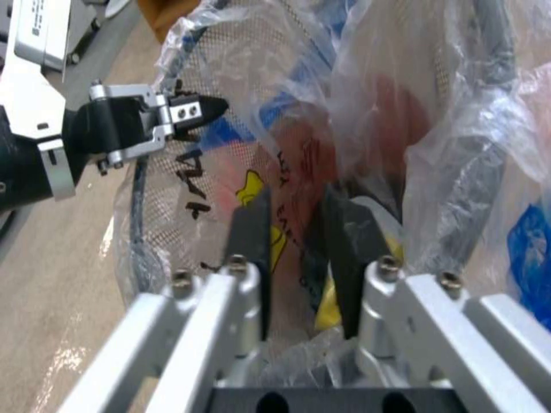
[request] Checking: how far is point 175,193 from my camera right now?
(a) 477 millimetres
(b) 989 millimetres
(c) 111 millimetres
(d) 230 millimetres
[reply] d
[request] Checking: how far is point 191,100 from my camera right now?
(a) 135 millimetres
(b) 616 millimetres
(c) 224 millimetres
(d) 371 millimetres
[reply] c
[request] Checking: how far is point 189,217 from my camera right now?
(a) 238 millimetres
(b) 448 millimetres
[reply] a
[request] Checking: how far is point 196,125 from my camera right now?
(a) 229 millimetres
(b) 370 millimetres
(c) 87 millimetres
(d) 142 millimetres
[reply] a
